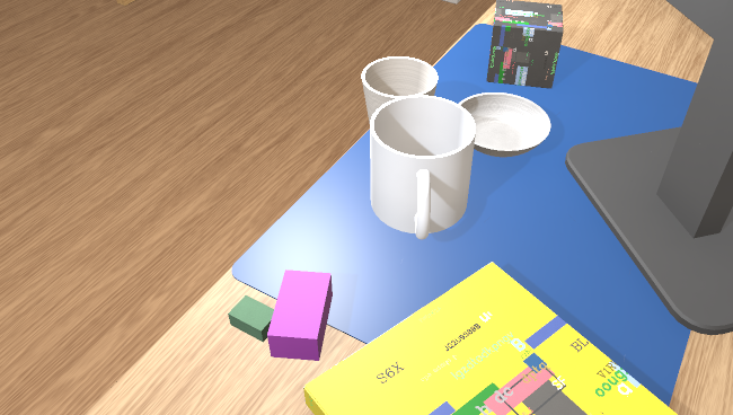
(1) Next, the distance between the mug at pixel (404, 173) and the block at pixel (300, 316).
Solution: 5.2 inches
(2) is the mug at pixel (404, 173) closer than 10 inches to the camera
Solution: no
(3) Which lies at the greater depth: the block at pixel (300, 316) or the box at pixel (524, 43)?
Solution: the box
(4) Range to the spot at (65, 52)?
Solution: 79.4 inches
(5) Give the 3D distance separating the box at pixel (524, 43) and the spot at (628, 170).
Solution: 6.9 inches
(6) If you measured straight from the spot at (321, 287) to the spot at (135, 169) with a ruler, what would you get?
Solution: 49.8 inches
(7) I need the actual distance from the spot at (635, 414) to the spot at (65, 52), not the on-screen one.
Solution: 79.0 inches
